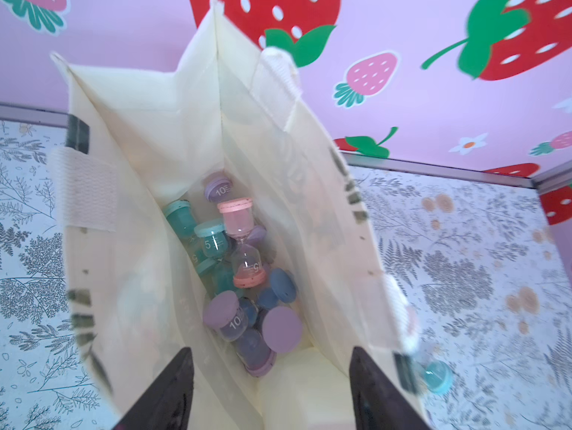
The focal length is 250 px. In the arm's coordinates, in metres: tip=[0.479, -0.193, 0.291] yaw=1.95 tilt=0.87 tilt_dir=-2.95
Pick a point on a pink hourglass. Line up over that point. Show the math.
Pink hourglass: pixel (250, 275)
Going straight down, the gripper lands at: (237, 333)
Error right in the picture ~ 0.011 m
Error up in the picture ~ 0.058 m
Picture right, in the arm's axes = (cos(yaw), sin(yaw)) = (cos(1.95), sin(1.95)) = (-0.370, 0.929)
Picture up, in the arm's axes = (-sin(yaw), cos(yaw)) = (-0.929, -0.370)
Move = error right * picture right + error up * picture up = 0.011 * (-0.370, 0.929) + 0.058 * (-0.929, -0.370) = (-0.058, -0.011) m
New position = tip + move = (0.479, -0.193) + (-0.058, -0.011) = (0.421, -0.204) m
Distance to move = sqrt((-0.058)**2 + (-0.011)**2) = 0.059 m
Lined up before the move (within 0.02 m)? 0.059 >= 0.02, so no
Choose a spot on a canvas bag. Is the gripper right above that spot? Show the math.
Canvas bag: pixel (158, 128)
Going straight down, the gripper lands at: (237, 333)
Error right in the picture ~ -0.076 m
Error up in the picture ~ 0.135 m
Picture right, in the arm's axes = (cos(yaw), sin(yaw)) = (cos(1.95), sin(1.95)) = (-0.370, 0.929)
Picture up, in the arm's axes = (-sin(yaw), cos(yaw)) = (-0.929, -0.370)
Move = error right * picture right + error up * picture up = -0.076 * (-0.370, 0.929) + 0.135 * (-0.929, -0.370) = (-0.097, -0.121) m
New position = tip + move = (0.479, -0.193) + (-0.097, -0.121) = (0.382, -0.314) m
Distance to move = sqrt((-0.097)**2 + (-0.121)**2) = 0.155 m
Lined up (within 0.02 m)? 0.155 >= 0.02, so no
